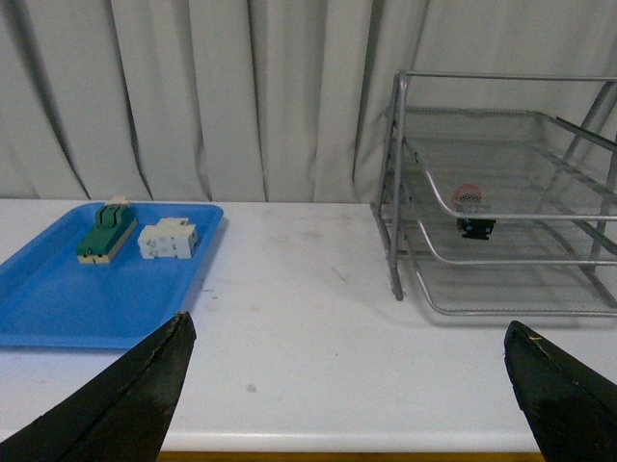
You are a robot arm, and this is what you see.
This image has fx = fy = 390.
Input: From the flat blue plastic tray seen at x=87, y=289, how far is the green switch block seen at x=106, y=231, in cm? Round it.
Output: 11 cm.
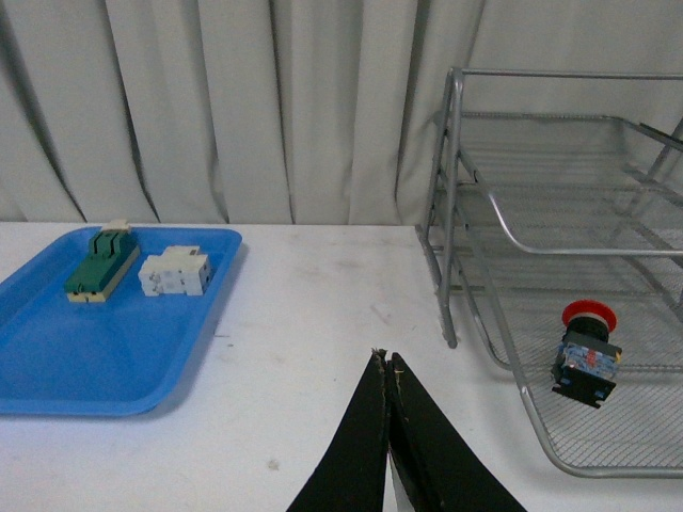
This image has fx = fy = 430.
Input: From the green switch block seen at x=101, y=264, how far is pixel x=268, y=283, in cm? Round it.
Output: 21 cm.
